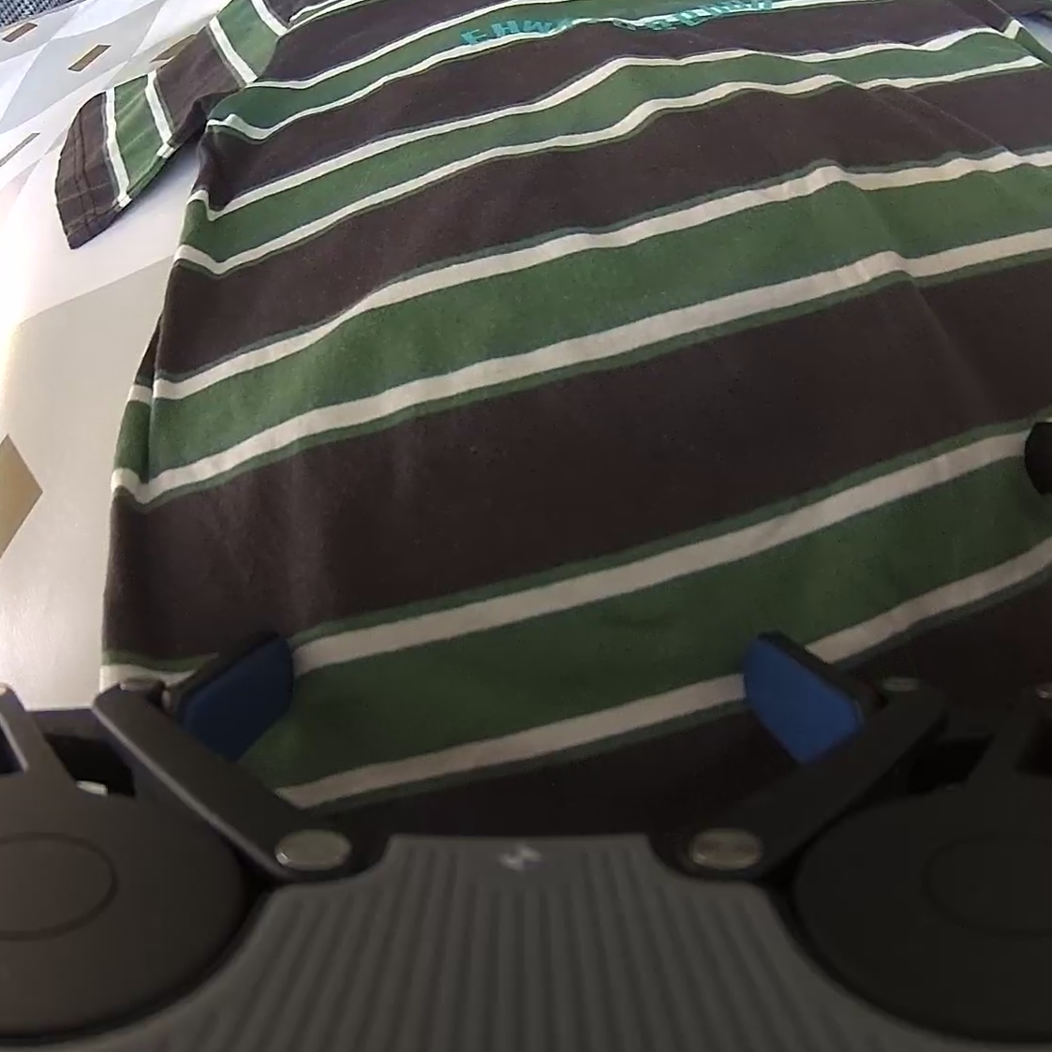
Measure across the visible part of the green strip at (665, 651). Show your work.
Real size ≈ 2.1 cm
Opposite edges: (647, 590), (677, 688)
Size in pixels = √((677 - 647)² + (688 - 590)²) = 102 px
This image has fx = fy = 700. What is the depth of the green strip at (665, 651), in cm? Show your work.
Distance = focal length × real size / size in pixels = 700 × 2.1 / 102 = 14.4 cm
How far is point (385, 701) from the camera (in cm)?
14.0
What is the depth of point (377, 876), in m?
0.058
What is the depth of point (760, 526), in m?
0.140
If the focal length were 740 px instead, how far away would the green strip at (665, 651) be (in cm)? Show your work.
Distance = focal length × real size / size in pixels = 740 × 2.1 / 102 = 15.2 cm
